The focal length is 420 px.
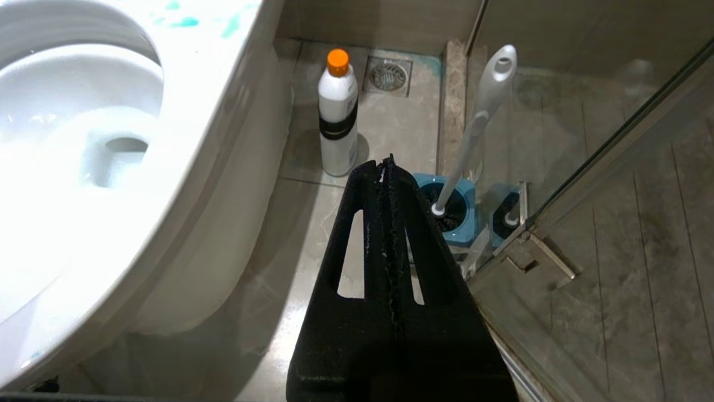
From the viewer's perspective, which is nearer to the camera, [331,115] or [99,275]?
[99,275]

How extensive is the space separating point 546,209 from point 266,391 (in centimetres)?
50.1

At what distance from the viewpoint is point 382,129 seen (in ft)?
2.880

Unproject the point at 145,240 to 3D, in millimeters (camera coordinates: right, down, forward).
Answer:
(-167, 31, 320)

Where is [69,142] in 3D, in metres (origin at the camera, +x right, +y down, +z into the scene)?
(-0.386, -0.079, 0.534)

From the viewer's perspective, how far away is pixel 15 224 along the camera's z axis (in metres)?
0.468

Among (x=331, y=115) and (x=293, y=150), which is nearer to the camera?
(x=331, y=115)

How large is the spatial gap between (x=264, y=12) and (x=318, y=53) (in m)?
0.524

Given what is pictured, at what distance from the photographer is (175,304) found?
1.901 ft

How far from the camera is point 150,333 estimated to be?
0.652 metres

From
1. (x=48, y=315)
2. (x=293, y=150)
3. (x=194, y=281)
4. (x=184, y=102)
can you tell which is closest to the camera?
(x=48, y=315)

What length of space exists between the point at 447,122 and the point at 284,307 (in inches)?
18.80

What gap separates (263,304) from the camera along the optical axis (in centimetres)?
69.4

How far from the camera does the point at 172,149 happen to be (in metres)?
0.356

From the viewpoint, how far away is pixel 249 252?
0.719 m

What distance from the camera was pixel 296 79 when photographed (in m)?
0.907

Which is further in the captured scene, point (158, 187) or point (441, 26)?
point (441, 26)

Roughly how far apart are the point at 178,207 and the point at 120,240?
0.051m

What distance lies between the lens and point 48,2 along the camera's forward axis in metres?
0.427

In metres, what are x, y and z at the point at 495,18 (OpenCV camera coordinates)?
(0.253, -0.333, 0.756)

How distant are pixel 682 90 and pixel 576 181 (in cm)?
10.7

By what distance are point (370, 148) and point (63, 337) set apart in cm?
65.0

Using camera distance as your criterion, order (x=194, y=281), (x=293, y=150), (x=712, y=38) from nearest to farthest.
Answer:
(x=712, y=38) < (x=194, y=281) < (x=293, y=150)
